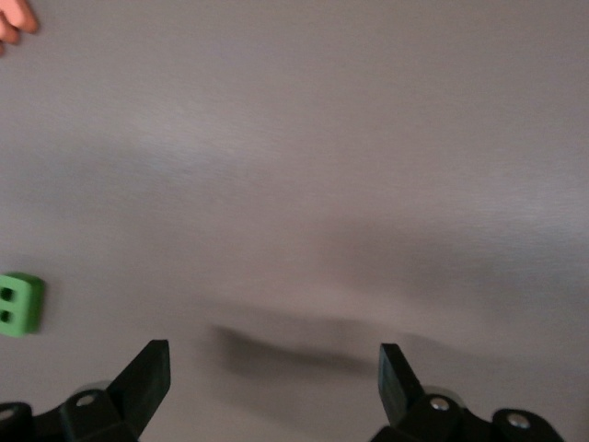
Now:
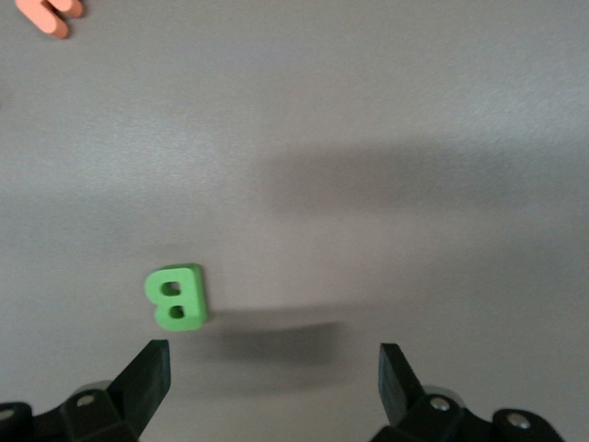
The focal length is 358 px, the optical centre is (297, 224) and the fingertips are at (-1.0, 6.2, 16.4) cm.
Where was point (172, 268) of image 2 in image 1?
[15, 277]
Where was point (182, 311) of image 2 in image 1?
[8, 317]
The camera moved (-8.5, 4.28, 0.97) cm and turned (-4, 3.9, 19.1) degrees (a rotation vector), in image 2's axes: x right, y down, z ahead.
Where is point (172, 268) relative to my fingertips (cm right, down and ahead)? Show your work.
Match in image 1: (15, 277)
Lens distortion: small
Without the rotation = (15, 277) rotated by (4, -3.9, -19.1) degrees = (10, 351)
Shift in x = 10 - 172 = -162 px
Pixels from centre = 10 - 297 = -287 px
Depth = (focal length * move right - pixels from centre * move ahead) / shift = (358 * (-8.5) - (-287) * 0.97) / (-162) = (-3043 - (-278.39)) / (-162) = -2764.61 / (-162) = 17.1 cm
Right of the camera = (x - centre x) * depth / focal length = (172 - 297) * 17.1 / 358 = -6.0 cm
Down from the camera = (y - centre y) * depth / focal length = (268 - 224) * 17.1 / 358 = 2.1 cm
From the fingertips = (right, down, depth) - fingertips = (-6.0, 2.1, 17.1) - (-1.0, 6.2, 16.4) = (-5.0, -4.1, 0.7) cm
Would closing now pinch that exact spot? no
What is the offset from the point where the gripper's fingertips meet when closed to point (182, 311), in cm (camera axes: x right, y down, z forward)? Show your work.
Match in image 1: (8, 317)
Lens distortion: small
Without the rotation = (8, 317) rotated by (4, -3.9, -19.1) degrees = (19, 391)
Shift in x = 19 - 182 = -163 px
Pixels from centre = 19 - 297 = -278 px
Depth = (focal length * move right - pixels from centre * move ahead) / shift = (358 * (-8.5) - (-278) * 0.97) / (-163) = (-3043 - (-269.66)) / (-163) = -2773.34 / (-163) = 17.0 cm
Right of the camera = (x - centre x) * depth / focal length = (182 - 297) * 17.0 / 358 = -5.5 cm
Down from the camera = (y - centre y) * depth / focal length = (311 - 224) * 17.0 / 358 = 4.1 cm
From the fingertips = (right, down, depth) - fingertips = (-5.5, 4.1, 17.0) - (-1.0, 6.2, 16.4) = (-4.5, -2.1, 0.6) cm
Would closing now pinch that exact spot? no
